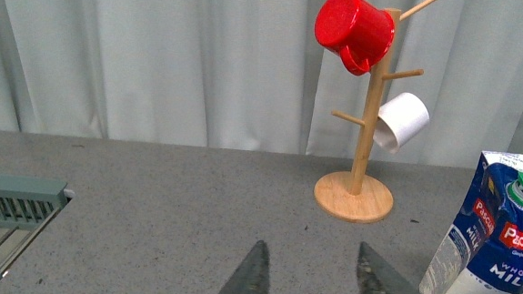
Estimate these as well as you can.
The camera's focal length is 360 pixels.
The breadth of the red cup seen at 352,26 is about 67mm.
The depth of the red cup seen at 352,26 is 397mm.
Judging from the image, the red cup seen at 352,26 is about 94mm long.
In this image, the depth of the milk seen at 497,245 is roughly 307mm.
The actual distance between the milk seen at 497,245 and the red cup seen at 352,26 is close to 264mm.
